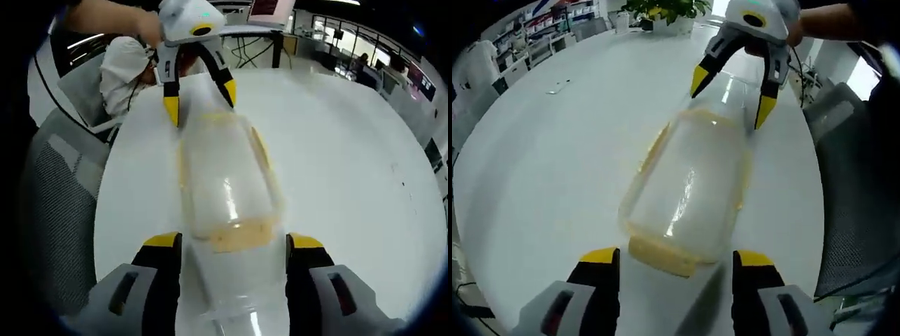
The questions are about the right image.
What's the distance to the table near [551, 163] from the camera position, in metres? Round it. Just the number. 0.17
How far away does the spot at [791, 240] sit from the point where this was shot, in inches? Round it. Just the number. 5
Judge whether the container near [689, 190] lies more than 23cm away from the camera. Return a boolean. False
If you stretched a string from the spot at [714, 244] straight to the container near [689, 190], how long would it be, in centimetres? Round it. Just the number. 6
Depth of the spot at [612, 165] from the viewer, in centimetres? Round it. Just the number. 18
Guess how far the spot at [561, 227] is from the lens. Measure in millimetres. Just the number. 132
